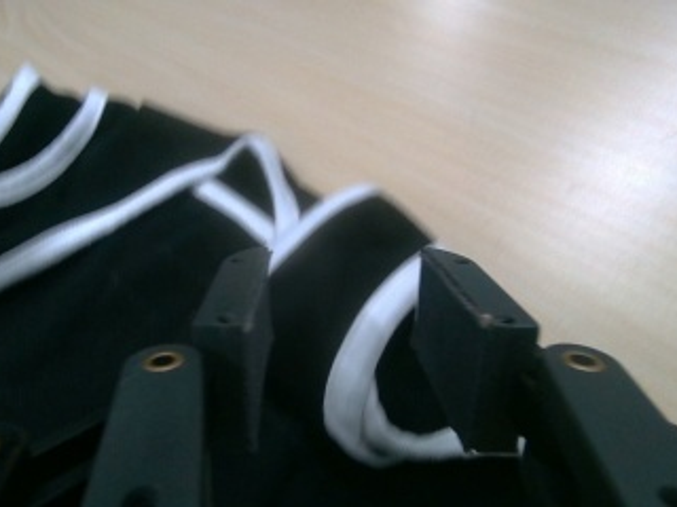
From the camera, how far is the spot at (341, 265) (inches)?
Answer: 7.2in
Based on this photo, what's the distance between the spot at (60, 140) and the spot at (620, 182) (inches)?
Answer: 10.8in
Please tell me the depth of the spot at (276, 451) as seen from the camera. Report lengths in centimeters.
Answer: 12.9cm
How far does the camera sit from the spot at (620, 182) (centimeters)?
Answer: 21.6cm
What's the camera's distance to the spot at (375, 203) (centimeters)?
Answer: 20.0cm
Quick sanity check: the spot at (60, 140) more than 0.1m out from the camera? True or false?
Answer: true
